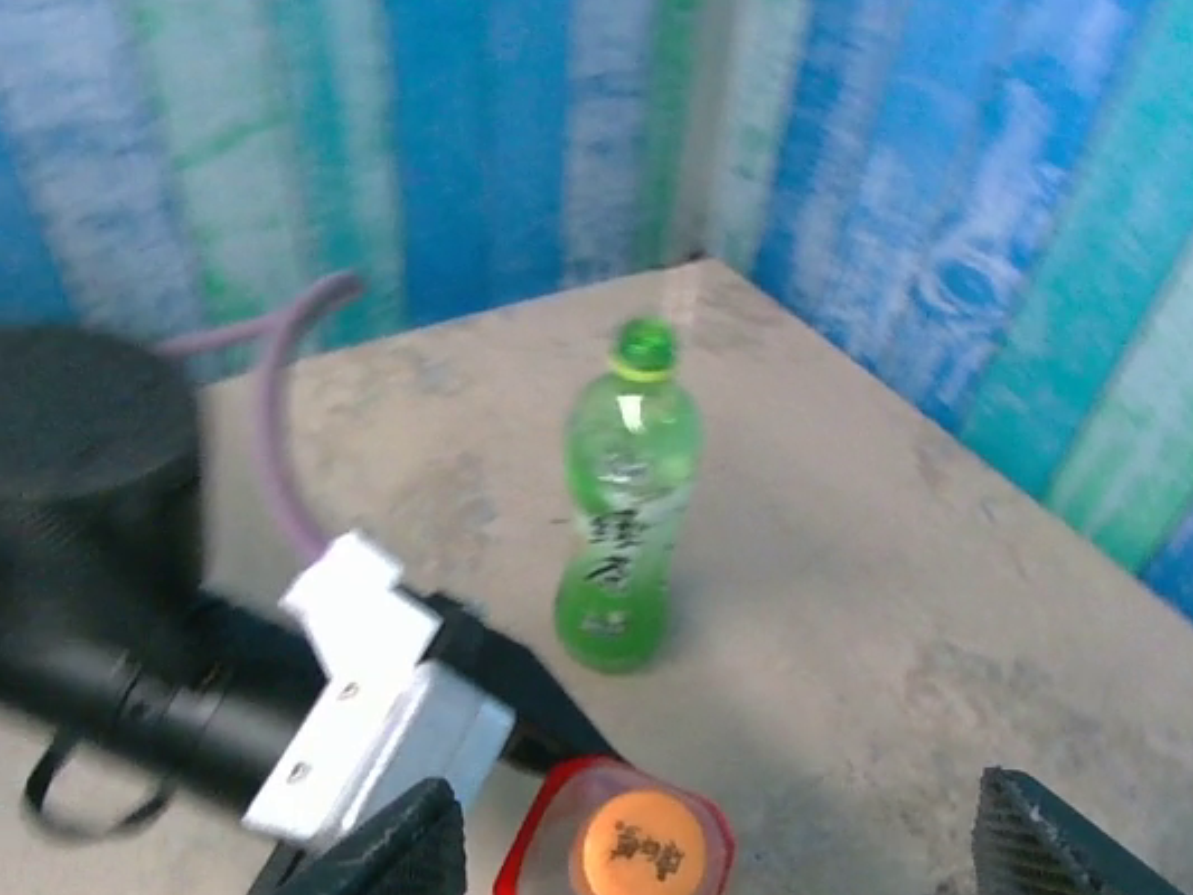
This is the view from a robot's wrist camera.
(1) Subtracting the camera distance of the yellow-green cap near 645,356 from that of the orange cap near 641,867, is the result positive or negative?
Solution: negative
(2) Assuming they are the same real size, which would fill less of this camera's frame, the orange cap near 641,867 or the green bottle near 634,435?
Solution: the green bottle
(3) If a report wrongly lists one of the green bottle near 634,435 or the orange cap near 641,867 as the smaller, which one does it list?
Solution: the green bottle
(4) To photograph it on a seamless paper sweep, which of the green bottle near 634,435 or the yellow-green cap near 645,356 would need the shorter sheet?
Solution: the yellow-green cap
